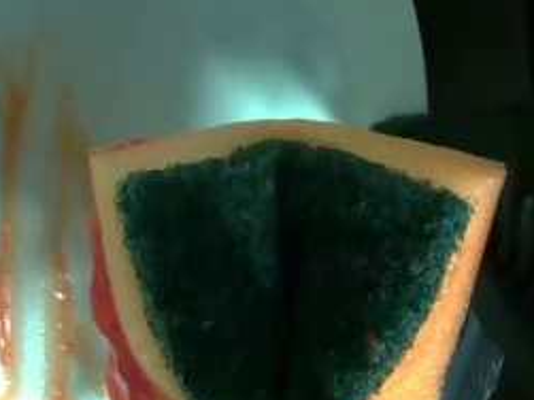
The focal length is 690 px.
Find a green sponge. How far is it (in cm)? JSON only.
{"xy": [292, 243], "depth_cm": 8.1}
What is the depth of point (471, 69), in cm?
19.0
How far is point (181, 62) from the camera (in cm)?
14.0
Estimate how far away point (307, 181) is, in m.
0.082
